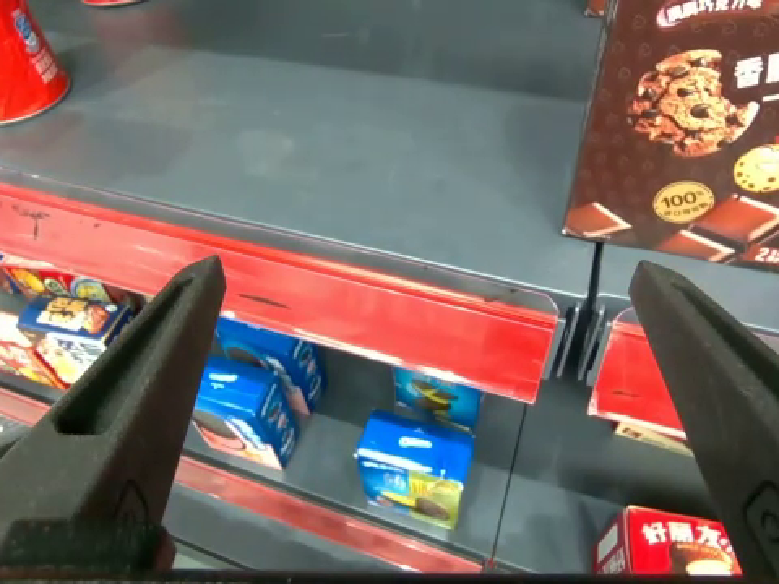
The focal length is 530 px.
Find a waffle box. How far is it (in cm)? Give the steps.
Location: (413, 453)
Edge pixels: (355, 454), (467, 483)
Size in the image = √((467 - 355)² + (483 - 454)²) = 116 px
Real size ≈ 9.7 cm
Distance from the camera = focal length · real size / size in the image = 530 · 9.7 / 116 = 44.3 cm
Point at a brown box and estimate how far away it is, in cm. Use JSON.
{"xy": [750, 120], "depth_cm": 16.0}
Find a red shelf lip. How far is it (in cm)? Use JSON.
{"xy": [239, 492], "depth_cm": 56.5}
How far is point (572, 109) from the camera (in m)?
0.273
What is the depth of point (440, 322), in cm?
21.2
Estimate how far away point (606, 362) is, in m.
0.195
